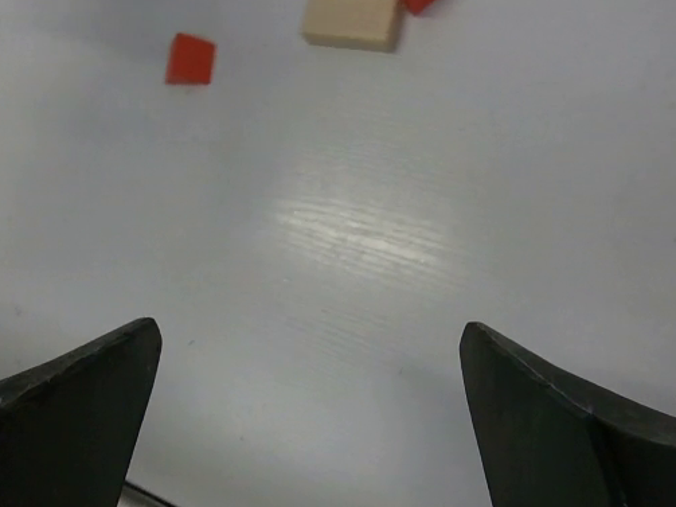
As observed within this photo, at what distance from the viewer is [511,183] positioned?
0.981ft

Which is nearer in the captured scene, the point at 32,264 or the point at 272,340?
the point at 272,340

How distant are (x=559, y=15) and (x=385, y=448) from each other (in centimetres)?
26.7

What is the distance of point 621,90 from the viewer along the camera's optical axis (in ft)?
0.94

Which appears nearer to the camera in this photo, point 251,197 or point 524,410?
point 524,410

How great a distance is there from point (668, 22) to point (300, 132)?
0.700 ft

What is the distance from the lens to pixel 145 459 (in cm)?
35.8

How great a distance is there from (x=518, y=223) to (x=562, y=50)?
0.329ft

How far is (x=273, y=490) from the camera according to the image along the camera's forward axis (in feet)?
1.07

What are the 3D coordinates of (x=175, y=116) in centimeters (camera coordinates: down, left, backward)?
(-9.8, 11.7, -37.7)

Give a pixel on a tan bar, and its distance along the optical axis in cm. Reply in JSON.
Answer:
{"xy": [351, 20], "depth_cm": 32.4}

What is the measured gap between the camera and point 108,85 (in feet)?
1.31

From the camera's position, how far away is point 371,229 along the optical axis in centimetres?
32.2

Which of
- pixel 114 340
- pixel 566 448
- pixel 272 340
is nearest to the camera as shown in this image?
pixel 566 448

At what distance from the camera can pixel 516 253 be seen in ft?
0.97

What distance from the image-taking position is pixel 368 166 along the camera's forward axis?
0.33 meters

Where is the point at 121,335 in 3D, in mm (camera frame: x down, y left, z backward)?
(20, 53, -127)

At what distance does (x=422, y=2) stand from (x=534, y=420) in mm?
287

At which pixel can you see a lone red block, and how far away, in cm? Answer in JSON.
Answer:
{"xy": [190, 59], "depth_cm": 36.8}
